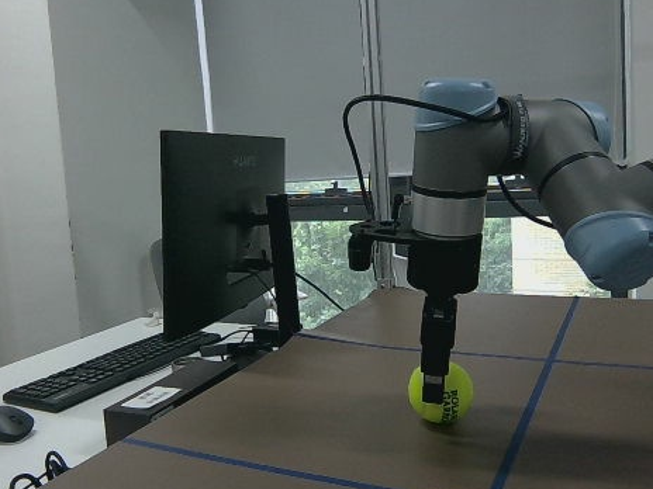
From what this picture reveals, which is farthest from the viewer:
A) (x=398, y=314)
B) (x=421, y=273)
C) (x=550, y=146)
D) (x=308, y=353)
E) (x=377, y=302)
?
(x=377, y=302)

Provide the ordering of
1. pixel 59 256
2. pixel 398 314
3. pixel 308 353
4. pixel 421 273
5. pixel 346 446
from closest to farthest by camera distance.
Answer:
pixel 421 273 → pixel 346 446 → pixel 308 353 → pixel 398 314 → pixel 59 256

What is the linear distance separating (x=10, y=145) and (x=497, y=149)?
2083 mm

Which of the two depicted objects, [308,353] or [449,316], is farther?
[308,353]

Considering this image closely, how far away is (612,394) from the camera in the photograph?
0.771 m

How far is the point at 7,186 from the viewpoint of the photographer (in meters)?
2.272

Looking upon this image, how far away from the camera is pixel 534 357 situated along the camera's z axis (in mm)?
913

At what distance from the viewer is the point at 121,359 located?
4.251 feet

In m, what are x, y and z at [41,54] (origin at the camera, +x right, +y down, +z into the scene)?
(-0.942, -0.631, 2.146)

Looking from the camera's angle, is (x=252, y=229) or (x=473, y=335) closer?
(x=473, y=335)

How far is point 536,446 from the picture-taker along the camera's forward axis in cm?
64.9

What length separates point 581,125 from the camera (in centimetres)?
59.5

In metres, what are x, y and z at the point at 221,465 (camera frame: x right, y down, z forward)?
(-0.103, 0.219, 0.649)

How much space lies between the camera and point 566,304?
3.941 ft

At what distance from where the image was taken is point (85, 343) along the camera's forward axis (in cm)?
152.8

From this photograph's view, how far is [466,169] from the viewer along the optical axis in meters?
0.593

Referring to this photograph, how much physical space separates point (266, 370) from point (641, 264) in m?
0.548

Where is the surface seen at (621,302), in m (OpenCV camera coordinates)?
(0.531, 0.105, 1.178)

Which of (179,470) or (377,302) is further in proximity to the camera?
(377,302)

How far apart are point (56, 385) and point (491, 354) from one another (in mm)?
755

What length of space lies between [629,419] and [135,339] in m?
1.145

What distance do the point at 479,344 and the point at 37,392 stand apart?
0.749 m

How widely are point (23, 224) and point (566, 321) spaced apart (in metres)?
1.890
